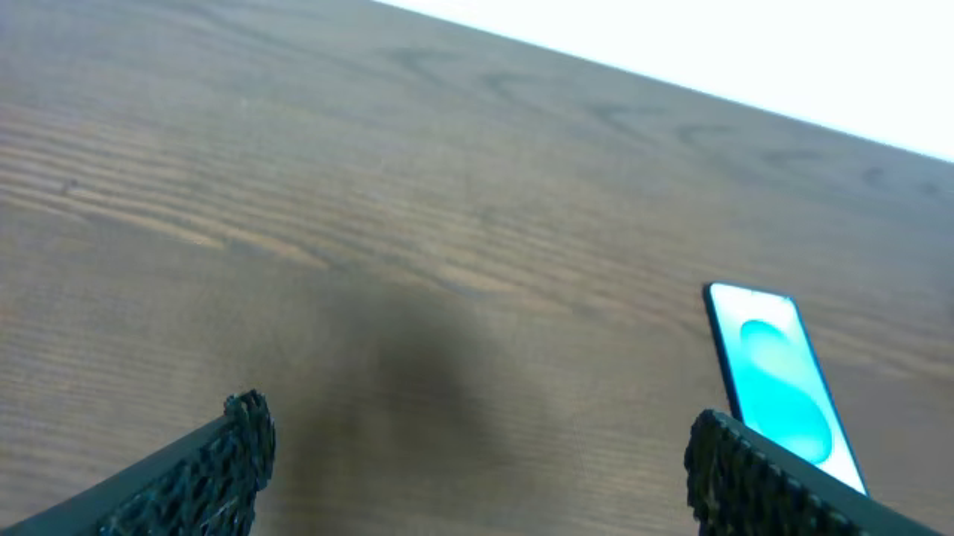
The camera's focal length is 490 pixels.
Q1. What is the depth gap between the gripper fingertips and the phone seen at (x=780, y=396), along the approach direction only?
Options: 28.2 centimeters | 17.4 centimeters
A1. 17.4 centimeters

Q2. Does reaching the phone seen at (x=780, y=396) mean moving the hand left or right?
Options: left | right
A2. right

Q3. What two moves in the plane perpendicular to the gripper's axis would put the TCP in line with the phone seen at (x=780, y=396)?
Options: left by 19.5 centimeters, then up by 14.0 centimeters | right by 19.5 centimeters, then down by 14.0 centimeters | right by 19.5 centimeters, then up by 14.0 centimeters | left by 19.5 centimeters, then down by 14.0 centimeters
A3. right by 19.5 centimeters, then down by 14.0 centimeters

